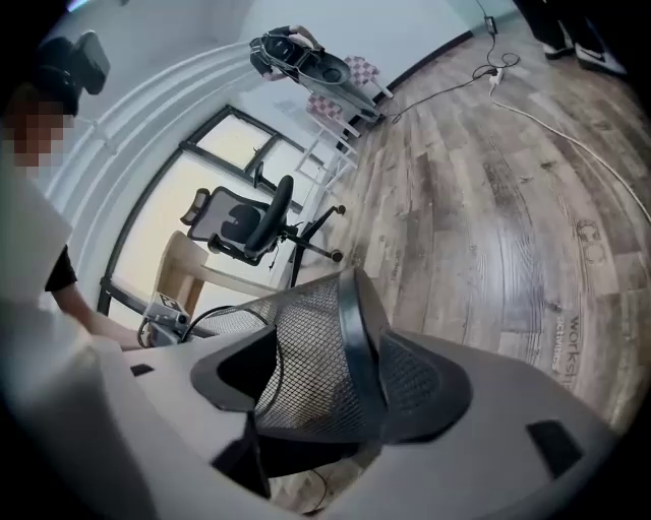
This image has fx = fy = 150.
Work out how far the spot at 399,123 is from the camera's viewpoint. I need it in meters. 0.918
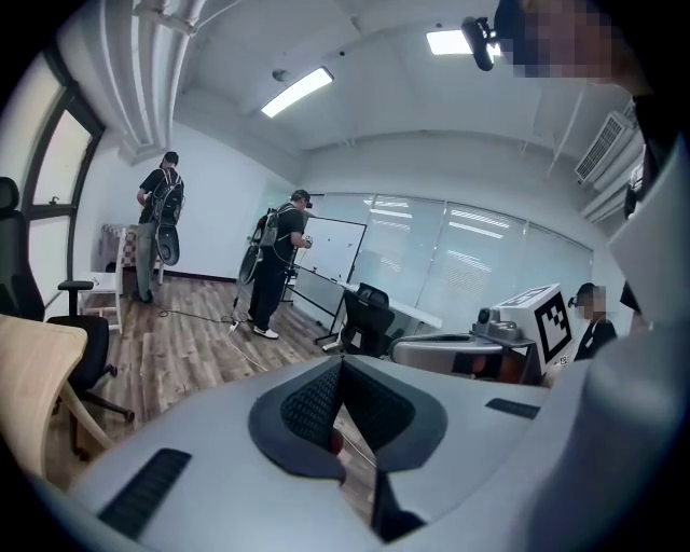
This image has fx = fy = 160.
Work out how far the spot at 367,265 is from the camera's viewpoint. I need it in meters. 2.423
